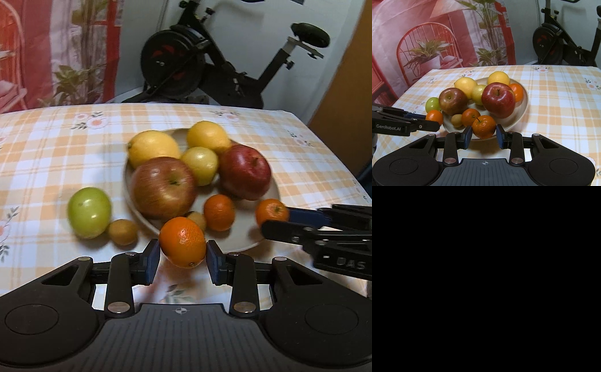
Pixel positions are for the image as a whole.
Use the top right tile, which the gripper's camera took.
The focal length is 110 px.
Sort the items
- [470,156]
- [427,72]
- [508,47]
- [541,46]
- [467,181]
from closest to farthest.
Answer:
1. [467,181]
2. [470,156]
3. [427,72]
4. [508,47]
5. [541,46]

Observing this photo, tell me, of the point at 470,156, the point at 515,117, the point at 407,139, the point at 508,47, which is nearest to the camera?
the point at 470,156

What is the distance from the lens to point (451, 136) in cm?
8.5

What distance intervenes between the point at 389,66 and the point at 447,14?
19.39 inches

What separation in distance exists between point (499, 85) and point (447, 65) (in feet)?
2.038

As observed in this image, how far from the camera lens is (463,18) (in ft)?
2.096

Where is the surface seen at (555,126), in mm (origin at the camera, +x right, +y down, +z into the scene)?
(125, 58, 172)

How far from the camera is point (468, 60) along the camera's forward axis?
0.804 meters

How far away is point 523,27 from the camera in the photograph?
118.4 cm

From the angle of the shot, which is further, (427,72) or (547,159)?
(427,72)

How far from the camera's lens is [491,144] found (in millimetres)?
181

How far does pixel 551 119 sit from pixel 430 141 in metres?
0.202

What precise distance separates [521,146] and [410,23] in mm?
772

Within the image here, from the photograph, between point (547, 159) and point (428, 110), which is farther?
point (428, 110)

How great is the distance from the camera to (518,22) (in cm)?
112.9

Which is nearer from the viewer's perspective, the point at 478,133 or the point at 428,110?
the point at 478,133

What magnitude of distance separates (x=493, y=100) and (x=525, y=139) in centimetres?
11.0

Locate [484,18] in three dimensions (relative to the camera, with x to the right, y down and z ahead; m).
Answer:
(-0.012, -0.550, 0.715)

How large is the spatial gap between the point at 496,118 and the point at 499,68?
0.813 feet

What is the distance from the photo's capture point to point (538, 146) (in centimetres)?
6.7

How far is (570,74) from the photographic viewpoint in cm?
28.3

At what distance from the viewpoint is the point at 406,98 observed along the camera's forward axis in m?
0.422

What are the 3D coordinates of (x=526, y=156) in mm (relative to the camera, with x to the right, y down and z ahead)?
(59, 90, 137)
